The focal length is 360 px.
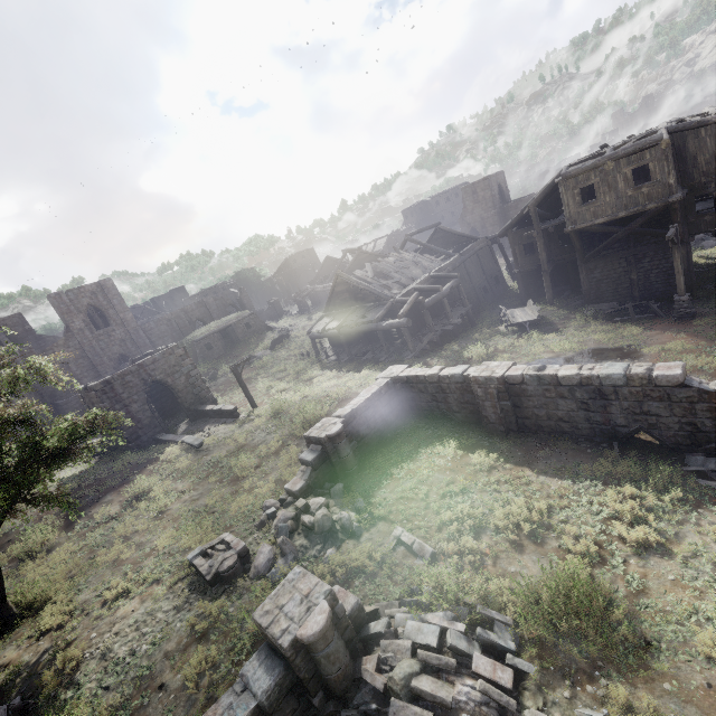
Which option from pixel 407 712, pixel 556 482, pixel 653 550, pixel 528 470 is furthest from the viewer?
pixel 528 470

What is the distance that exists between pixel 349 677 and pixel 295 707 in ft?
3.58

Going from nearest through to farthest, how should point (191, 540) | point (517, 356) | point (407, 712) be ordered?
point (407, 712), point (191, 540), point (517, 356)

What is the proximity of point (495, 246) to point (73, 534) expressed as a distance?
55336 mm

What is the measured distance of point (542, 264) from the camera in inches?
977

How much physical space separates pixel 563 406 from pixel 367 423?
739cm

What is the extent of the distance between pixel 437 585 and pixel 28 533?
18515 mm

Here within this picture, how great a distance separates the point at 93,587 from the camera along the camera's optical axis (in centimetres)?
1192

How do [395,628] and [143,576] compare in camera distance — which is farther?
[143,576]

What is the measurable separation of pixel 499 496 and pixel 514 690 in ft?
15.8

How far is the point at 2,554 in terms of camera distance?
15.4m

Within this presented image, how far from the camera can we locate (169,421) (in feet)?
90.8

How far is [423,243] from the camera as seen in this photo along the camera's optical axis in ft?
108

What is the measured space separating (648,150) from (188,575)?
2690 cm

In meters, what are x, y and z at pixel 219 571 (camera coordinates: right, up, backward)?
(-4.02, -6.20, -10.42)

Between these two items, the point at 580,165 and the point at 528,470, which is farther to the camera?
the point at 580,165

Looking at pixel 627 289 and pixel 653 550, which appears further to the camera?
pixel 627 289

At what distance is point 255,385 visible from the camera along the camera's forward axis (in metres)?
30.5

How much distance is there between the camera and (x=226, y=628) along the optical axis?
357 inches

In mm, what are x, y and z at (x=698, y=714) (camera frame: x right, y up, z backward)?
(4996, -5225, -5250)

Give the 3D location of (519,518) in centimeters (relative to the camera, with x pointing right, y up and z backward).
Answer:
(431, -428, -955)

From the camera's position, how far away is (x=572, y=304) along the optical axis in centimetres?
2511

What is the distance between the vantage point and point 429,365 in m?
21.6
